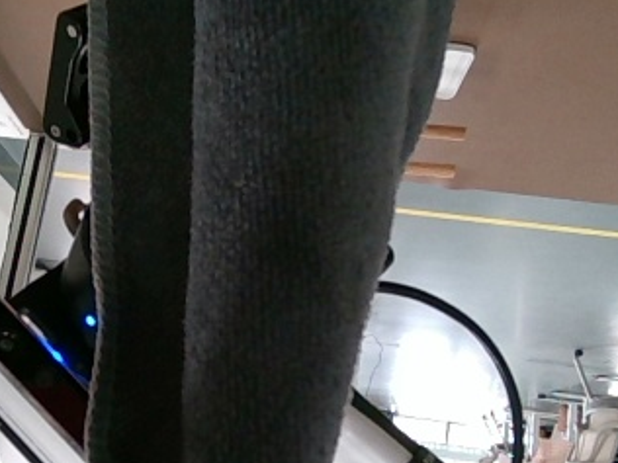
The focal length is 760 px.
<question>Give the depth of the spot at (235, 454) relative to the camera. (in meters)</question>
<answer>0.135 meters</answer>
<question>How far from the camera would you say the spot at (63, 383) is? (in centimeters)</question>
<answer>29.9 centimeters</answer>
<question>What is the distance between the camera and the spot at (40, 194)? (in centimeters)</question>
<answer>118.5 centimeters</answer>
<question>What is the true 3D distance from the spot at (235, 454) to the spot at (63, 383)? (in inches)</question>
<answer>7.3 inches</answer>
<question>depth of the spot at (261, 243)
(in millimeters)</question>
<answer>132 millimeters</answer>
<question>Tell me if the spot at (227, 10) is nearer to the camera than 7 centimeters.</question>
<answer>no</answer>
